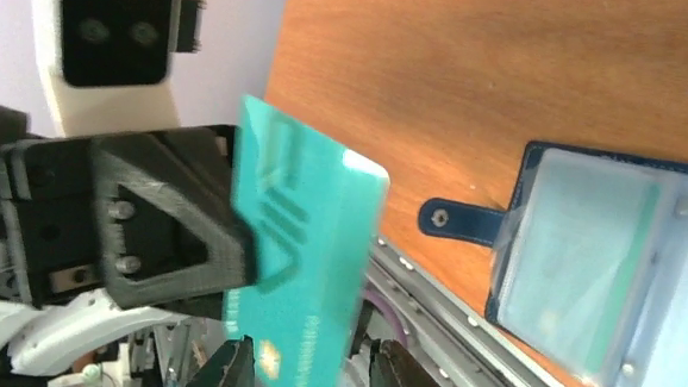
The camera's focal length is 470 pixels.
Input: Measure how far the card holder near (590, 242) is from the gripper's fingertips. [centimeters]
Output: ~16.5 centimeters
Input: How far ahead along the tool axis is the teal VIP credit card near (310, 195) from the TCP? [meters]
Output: ~0.028 meters
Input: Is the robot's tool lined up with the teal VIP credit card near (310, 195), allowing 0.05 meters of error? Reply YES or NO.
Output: YES
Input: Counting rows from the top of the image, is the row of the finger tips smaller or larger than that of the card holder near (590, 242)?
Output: larger
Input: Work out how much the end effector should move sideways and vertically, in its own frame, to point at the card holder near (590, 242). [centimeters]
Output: right by 12.2 centimeters, down by 3.4 centimeters
